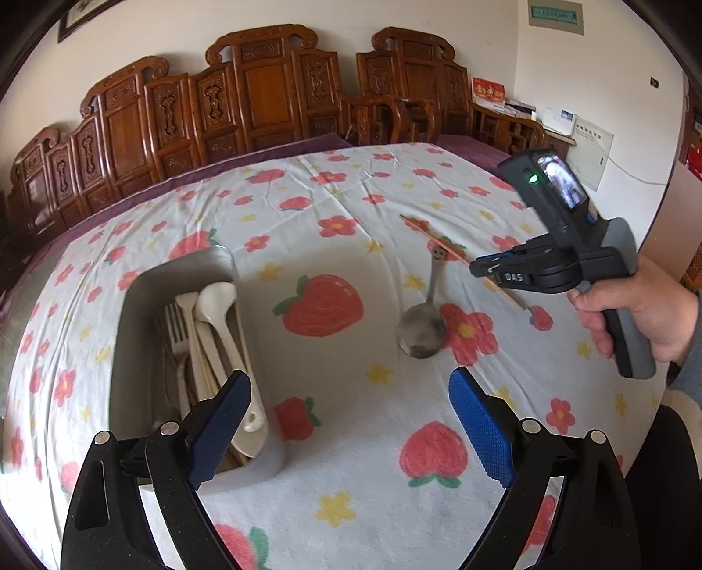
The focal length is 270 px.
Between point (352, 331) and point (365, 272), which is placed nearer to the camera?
point (352, 331)

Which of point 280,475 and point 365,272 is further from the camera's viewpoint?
point 365,272

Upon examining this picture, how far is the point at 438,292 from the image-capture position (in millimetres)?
263

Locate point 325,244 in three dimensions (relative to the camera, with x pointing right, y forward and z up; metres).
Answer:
(-0.031, 0.321, 0.066)

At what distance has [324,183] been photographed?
44.8 centimetres

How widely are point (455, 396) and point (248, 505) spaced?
0.152m

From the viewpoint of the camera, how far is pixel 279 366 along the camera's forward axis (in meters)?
0.209

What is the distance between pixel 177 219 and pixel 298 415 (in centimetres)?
40.8

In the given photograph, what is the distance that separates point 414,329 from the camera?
22.5 cm

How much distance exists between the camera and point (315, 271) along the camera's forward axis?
0.939ft

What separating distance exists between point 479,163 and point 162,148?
1320mm

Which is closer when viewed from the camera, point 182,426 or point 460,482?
point 182,426

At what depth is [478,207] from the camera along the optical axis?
396 mm

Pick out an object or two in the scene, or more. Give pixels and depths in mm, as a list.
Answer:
- steel tray [132,307]: 197 mm
- flowered cloth [351,197]: 404 mm
- metal spoon [421,333]: 221 mm
- fork [176,325]: 220 mm

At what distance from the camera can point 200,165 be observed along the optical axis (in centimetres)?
96.1

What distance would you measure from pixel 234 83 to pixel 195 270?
1.133m

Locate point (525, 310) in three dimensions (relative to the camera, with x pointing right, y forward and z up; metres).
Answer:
(0.186, 0.245, -0.012)

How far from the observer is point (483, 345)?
219 millimetres
